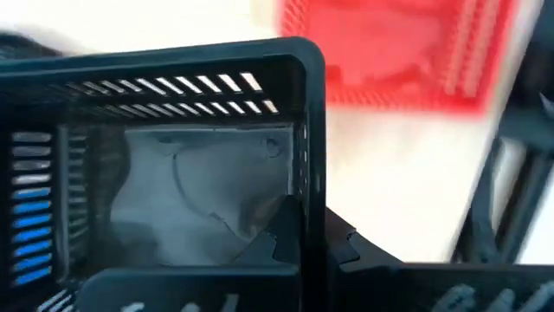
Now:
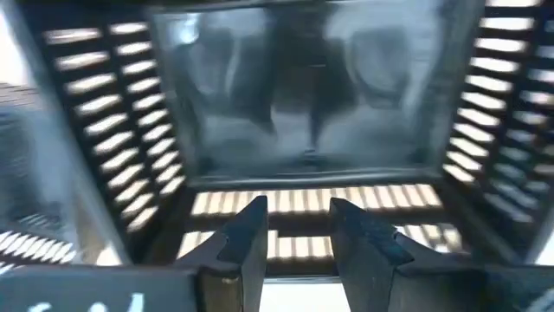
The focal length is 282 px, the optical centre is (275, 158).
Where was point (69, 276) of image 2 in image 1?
on the gripper
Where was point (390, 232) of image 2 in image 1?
on the gripper
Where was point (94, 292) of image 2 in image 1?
on the gripper
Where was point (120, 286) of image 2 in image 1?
on the gripper
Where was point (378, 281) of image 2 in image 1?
on the gripper
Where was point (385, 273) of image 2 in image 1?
on the gripper
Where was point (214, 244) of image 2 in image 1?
on the gripper
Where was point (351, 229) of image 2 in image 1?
on the gripper
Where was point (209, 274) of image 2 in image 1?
on the gripper
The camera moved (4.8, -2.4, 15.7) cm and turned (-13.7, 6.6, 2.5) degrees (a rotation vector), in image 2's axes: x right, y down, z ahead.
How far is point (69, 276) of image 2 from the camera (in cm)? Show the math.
Same point in image 1: it moves with the camera, so can't triangulate
Estimated depth ~ 3.4 cm
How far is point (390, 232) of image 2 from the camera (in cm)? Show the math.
Same point in image 1: it moves with the camera, so can't triangulate
Estimated depth ~ 7.4 cm
